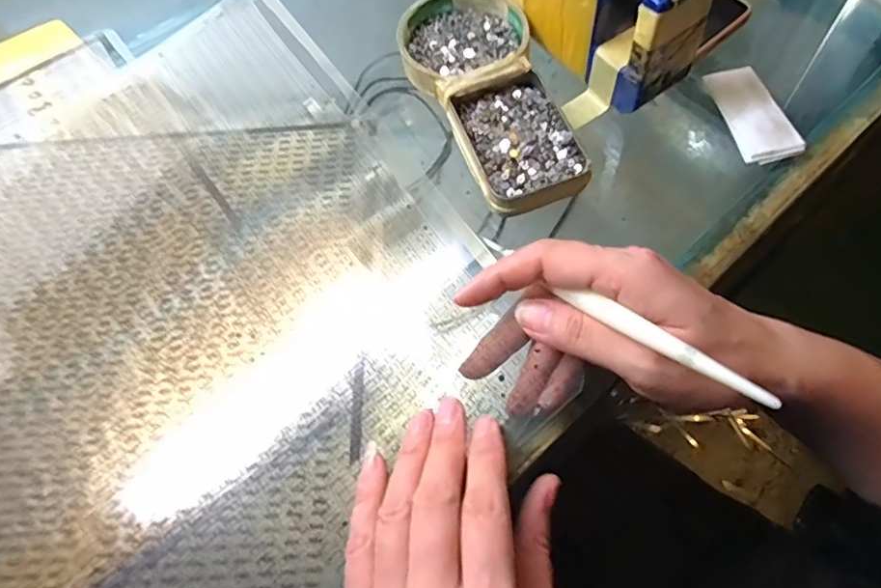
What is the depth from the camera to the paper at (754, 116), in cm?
33.2
